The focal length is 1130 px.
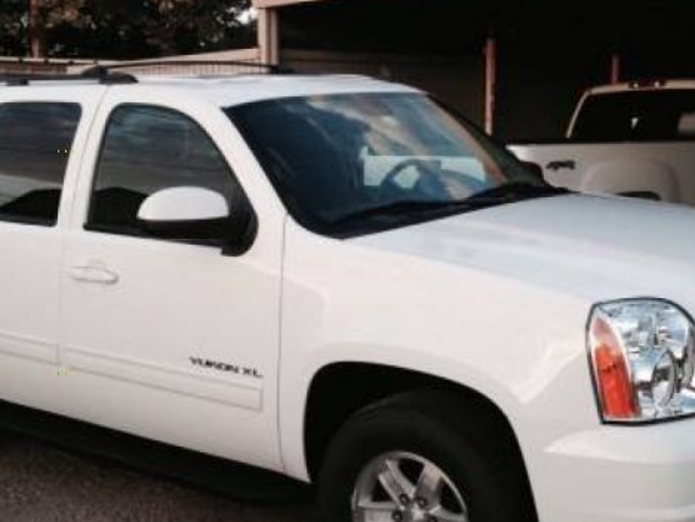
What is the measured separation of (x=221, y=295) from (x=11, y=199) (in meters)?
1.45

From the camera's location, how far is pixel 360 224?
408cm

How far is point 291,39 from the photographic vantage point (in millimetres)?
13204

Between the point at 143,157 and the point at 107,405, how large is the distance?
3.35 ft

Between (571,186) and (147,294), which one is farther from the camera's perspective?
(571,186)

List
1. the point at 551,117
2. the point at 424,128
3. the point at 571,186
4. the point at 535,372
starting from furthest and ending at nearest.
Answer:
1. the point at 551,117
2. the point at 571,186
3. the point at 424,128
4. the point at 535,372

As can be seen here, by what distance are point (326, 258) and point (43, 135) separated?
178 centimetres

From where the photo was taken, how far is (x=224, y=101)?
14.7 feet

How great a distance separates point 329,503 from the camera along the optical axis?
12.7 feet

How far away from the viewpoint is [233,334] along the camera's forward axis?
4.12m

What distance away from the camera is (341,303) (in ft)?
12.5

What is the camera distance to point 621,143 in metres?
9.94

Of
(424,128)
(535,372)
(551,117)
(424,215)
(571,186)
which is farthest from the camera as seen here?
(551,117)

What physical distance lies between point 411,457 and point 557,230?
0.98 m

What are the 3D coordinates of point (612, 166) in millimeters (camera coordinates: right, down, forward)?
(2254, -799, 9659)

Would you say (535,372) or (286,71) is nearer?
(535,372)

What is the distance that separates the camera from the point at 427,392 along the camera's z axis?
12.2ft

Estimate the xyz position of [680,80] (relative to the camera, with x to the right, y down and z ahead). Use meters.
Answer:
(3.00, -1.62, 10.24)

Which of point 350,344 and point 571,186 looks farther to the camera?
point 571,186

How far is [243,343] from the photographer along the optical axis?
4.09 meters

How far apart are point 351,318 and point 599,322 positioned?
2.79 ft

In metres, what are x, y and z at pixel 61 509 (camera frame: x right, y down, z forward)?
(-1.31, 1.14, 5.18)

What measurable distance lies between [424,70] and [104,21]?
15.4 m
